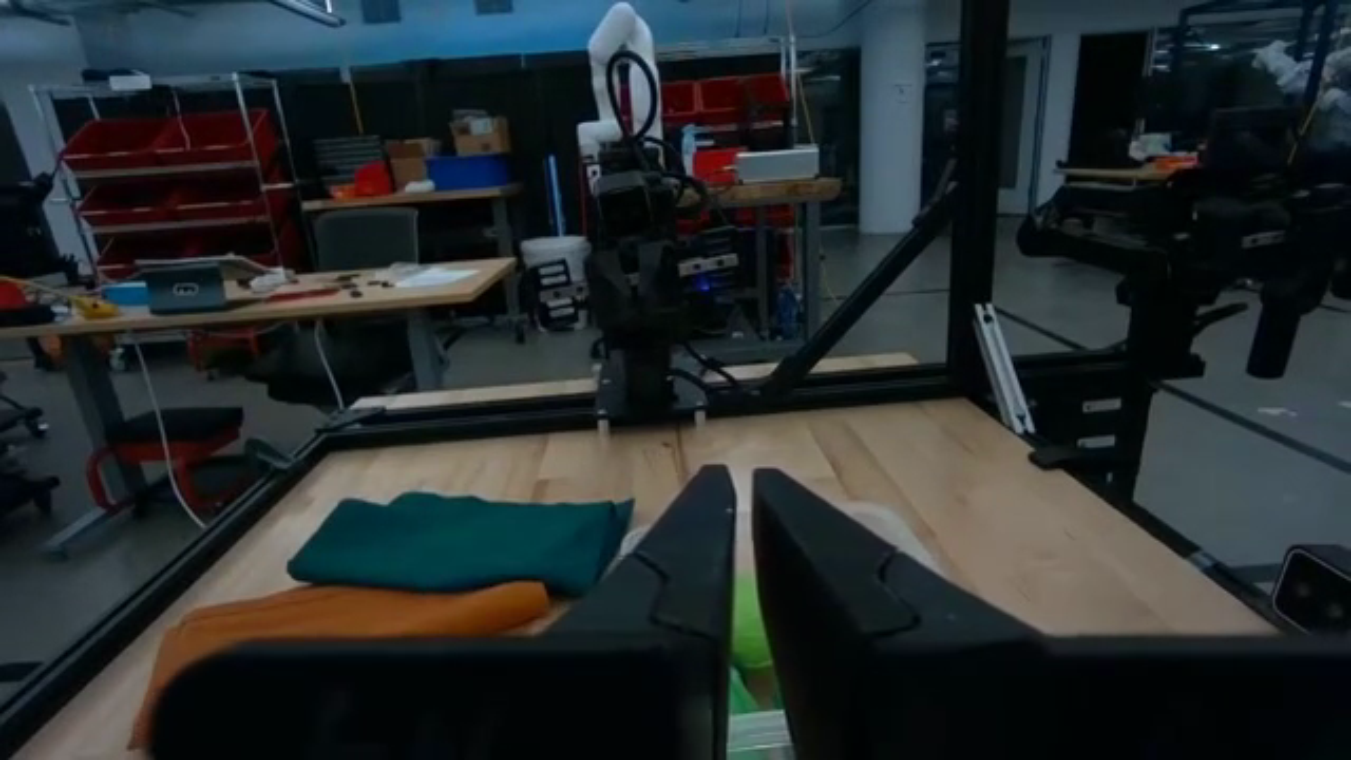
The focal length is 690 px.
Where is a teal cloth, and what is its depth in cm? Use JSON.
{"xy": [438, 541], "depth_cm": 53.1}
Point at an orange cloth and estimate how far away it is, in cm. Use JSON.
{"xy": [311, 611], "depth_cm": 46.8}
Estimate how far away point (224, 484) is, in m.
2.622
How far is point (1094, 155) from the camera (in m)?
4.805
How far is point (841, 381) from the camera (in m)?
0.816
